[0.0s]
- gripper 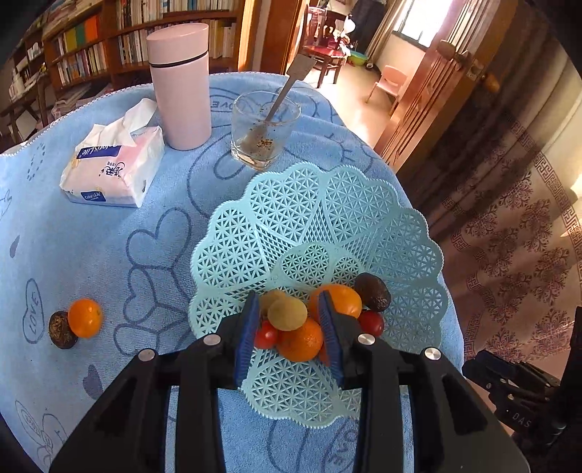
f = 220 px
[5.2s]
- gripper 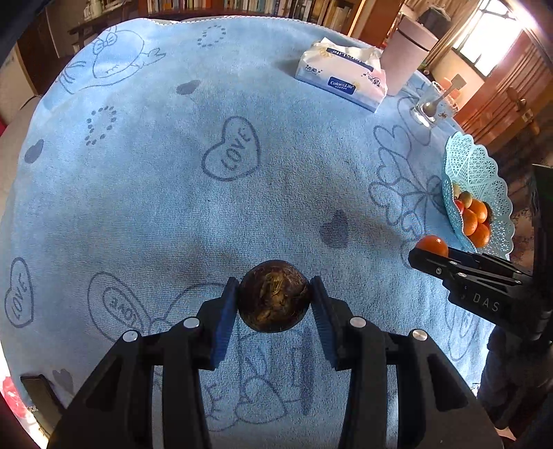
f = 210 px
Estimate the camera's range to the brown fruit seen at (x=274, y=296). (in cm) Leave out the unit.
10.4
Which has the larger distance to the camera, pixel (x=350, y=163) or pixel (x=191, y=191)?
pixel (x=350, y=163)
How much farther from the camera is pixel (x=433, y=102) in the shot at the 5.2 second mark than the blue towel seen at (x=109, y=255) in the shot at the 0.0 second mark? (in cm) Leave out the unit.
6.5
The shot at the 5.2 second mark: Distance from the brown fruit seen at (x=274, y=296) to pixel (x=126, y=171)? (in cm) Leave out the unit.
18.7
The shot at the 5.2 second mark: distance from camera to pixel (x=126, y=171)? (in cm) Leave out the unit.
17.1
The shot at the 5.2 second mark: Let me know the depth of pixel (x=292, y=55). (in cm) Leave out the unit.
26.6
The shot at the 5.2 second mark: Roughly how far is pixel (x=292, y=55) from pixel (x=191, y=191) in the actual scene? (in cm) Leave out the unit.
28.7
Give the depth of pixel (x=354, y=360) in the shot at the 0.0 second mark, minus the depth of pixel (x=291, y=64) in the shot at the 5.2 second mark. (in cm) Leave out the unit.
-18.6
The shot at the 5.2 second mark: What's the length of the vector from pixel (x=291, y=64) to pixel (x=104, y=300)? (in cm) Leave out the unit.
38.5
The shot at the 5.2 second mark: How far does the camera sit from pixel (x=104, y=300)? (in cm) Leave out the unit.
13.6
